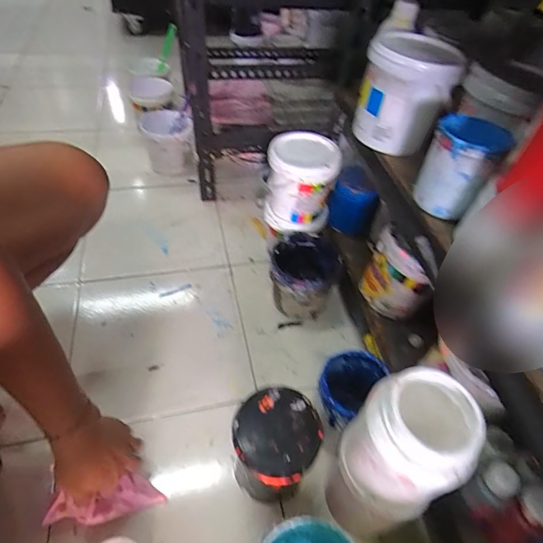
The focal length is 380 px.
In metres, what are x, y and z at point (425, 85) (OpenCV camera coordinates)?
(0.186, -0.226, 0.465)

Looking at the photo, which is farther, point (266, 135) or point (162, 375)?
point (266, 135)

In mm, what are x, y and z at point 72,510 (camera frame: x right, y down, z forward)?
(-248, 298, 478)

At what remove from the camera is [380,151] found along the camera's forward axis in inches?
21.27

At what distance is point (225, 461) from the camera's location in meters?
0.56

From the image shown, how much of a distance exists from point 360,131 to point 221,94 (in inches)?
32.78

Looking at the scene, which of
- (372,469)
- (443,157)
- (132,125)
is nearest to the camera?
(372,469)

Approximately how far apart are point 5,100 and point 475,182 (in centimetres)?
144.5

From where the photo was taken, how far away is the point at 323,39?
1.23m

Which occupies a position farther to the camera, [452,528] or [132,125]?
[132,125]

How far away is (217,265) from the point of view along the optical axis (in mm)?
805

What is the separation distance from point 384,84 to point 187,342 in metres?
0.51

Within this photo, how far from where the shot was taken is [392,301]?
604 millimetres

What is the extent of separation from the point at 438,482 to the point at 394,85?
1.426 ft

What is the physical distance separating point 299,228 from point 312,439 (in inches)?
15.35

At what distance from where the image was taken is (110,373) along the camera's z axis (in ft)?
2.07

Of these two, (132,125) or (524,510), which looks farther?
(132,125)

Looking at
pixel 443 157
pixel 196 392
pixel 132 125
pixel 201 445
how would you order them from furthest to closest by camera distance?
1. pixel 132 125
2. pixel 196 392
3. pixel 201 445
4. pixel 443 157

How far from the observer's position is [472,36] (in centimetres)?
54.2

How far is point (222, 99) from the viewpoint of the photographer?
3.882 ft

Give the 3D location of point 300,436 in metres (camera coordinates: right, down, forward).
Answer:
(0.035, 0.197, 0.456)

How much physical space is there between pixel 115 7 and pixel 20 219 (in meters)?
1.54

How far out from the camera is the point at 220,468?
1.811ft
